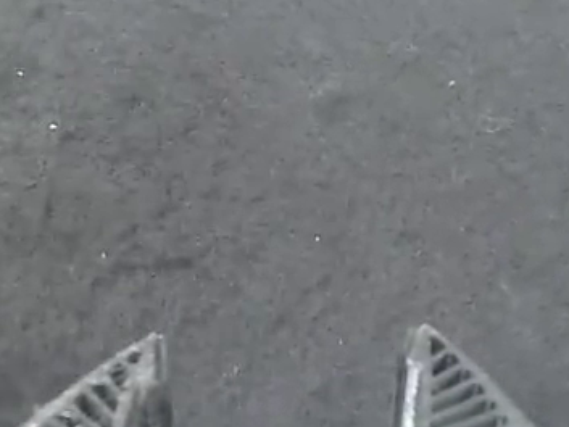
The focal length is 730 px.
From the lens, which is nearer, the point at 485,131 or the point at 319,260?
the point at 319,260

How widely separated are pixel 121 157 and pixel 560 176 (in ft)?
0.412

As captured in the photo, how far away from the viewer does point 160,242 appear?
196 mm

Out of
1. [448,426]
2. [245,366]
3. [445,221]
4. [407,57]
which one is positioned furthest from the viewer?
[407,57]

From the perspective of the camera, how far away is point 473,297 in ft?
0.642

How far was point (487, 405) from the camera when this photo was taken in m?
0.111

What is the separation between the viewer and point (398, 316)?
19.1 cm

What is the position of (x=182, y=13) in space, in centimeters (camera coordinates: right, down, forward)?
(-3.2, -6.3, 23.6)

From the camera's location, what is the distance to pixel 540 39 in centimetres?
24.3

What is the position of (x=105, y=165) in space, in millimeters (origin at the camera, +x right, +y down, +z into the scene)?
(-51, -14, 206)

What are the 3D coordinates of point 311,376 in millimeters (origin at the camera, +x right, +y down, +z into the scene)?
(7, 40, 180)

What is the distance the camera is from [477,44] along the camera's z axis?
0.788ft

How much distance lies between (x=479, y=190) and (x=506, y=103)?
0.033 meters

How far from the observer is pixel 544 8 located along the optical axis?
25.0cm

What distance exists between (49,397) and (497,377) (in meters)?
0.111

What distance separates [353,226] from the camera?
0.203m

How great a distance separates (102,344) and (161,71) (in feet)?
0.290

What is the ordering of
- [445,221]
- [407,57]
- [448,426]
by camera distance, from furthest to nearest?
1. [407,57]
2. [445,221]
3. [448,426]

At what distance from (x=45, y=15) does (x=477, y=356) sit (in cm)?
16.4

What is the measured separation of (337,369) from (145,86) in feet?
0.337

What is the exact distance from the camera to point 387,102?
0.226 meters

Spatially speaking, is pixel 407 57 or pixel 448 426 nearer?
pixel 448 426

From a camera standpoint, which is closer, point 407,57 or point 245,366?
point 245,366
